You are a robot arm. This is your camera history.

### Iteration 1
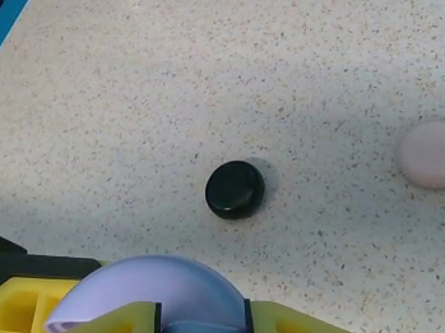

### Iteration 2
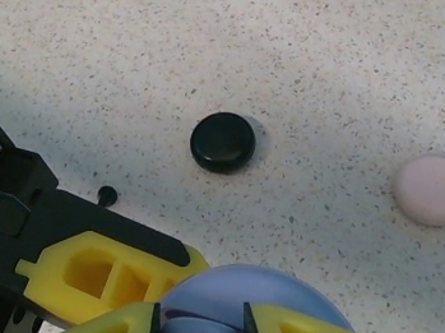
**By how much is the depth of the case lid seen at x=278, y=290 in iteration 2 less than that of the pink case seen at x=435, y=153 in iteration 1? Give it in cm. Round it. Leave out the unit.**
24

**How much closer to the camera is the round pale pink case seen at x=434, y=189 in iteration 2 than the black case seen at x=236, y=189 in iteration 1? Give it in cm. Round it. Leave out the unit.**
6

